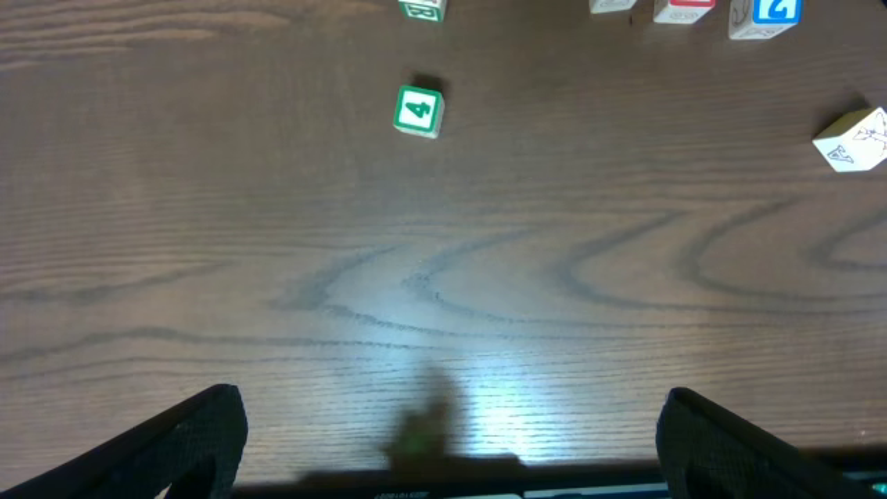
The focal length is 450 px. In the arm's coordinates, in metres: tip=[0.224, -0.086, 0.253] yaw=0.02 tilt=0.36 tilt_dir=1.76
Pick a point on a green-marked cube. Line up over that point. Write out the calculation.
Green-marked cube: at (417, 112)
Where the gripper would land: (466, 258)
Error right in the picture ≈ -0.035 m
Error up in the picture ≈ 0.107 m
Picture right, in the arm's axes = (cos(yaw), sin(yaw)) = (cos(0.02), sin(0.02)) = (1.000, 0.020)
Picture up, in the arm's axes = (-sin(yaw), cos(yaw)) = (-0.020, 1.000)
Move = error right × picture right + error up × picture up = -0.035 × (1.000, 0.020) + 0.107 × (-0.020, 1.000) = (-0.037, 0.106) m
Goal = tip + move = (0.224, -0.086) + (-0.037, 0.106) = (0.187, 0.020) m
Distance to move = √((-0.037)² + 0.106²) = 0.112 m
Lined up before moving (within 0.02 m)? 0.112 ≥ 0.02, so no
